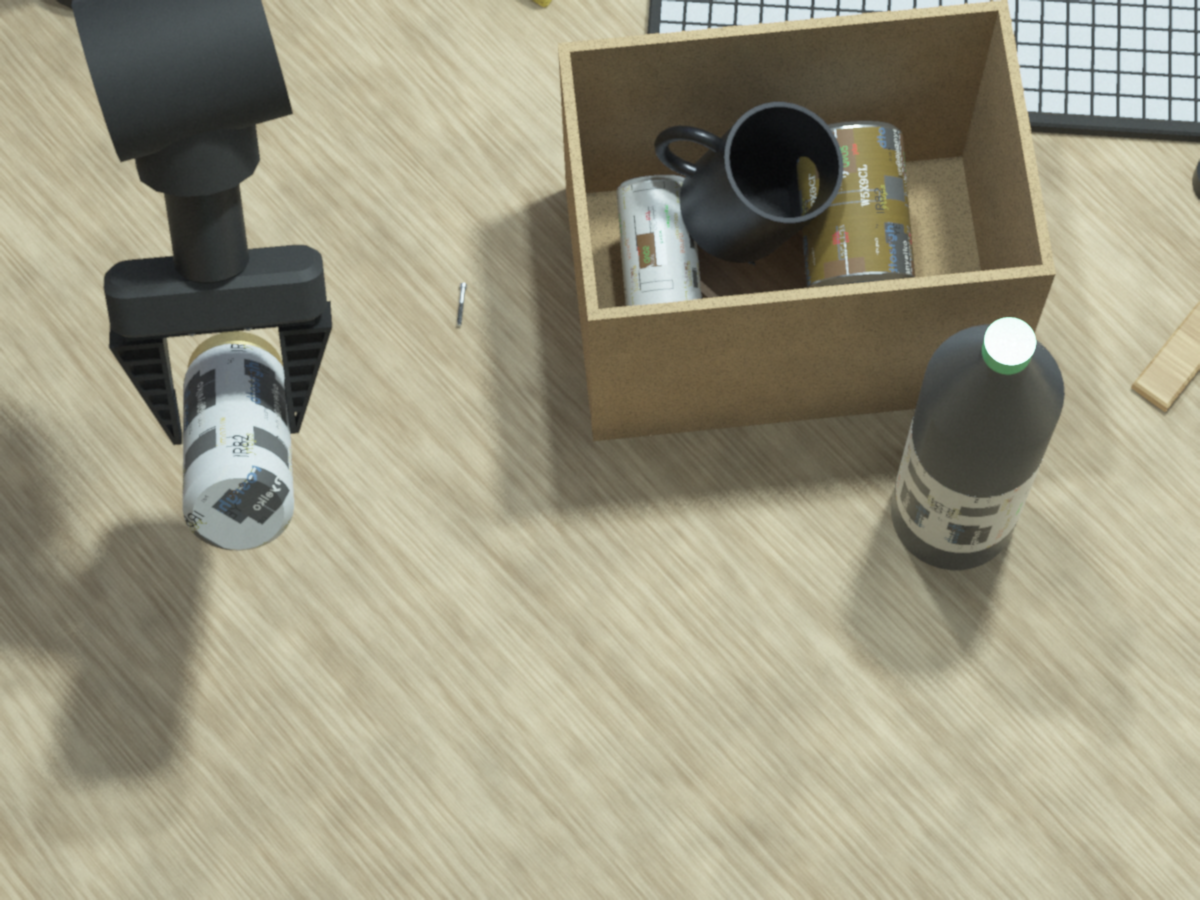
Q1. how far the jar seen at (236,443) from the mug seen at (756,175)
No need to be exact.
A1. 0.5m

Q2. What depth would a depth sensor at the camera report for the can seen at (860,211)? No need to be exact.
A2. 1.8m

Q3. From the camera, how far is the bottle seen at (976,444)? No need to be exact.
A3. 1.7m

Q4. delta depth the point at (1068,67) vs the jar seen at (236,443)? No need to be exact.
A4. 0.4m

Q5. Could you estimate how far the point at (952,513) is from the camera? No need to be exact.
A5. 1.8m

